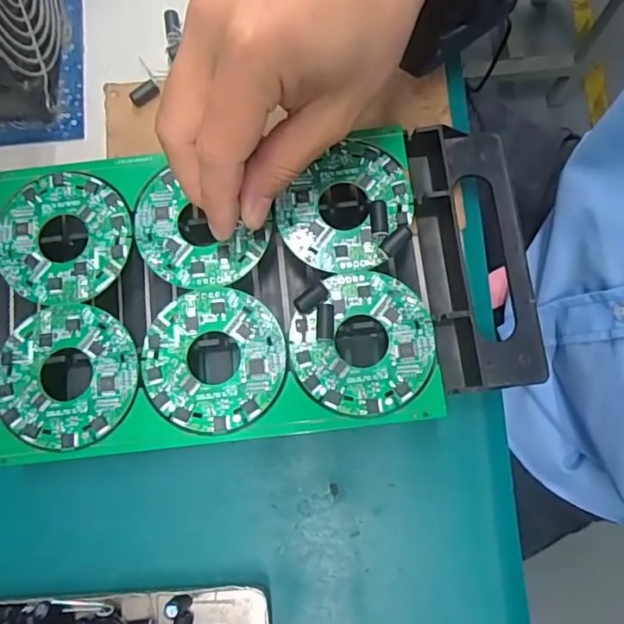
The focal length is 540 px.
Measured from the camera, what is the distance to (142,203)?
0.902 feet

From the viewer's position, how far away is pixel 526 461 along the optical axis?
1.539 ft

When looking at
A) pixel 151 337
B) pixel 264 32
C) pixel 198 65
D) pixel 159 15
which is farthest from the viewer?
pixel 159 15

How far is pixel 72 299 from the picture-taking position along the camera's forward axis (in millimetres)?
267

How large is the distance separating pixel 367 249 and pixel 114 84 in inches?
7.54

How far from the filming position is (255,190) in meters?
0.239

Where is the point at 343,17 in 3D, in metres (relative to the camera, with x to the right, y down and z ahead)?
(0.011, -0.108, 0.197)

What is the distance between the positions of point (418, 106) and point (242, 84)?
16.1 cm

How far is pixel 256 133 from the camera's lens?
0.672 ft

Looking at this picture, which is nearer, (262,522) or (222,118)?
(222,118)

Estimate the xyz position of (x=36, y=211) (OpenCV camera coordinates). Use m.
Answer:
(-0.141, -0.051, 0.275)

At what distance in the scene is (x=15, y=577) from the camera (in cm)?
27.4

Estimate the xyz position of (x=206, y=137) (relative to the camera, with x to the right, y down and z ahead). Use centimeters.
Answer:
(-4.0, -6.6, 20.4)

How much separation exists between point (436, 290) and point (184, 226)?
0.140m

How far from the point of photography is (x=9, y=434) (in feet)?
0.835

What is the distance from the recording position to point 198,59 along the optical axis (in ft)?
0.664

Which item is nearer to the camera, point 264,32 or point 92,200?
point 264,32

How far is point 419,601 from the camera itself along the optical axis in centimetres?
26.9

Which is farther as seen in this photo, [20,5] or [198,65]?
[20,5]

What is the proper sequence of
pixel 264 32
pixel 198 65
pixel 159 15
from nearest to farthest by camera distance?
pixel 264 32 < pixel 198 65 < pixel 159 15

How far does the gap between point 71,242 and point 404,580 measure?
23.9 cm

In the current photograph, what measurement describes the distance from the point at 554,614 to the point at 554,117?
0.946 meters

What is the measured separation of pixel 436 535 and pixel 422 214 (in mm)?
171
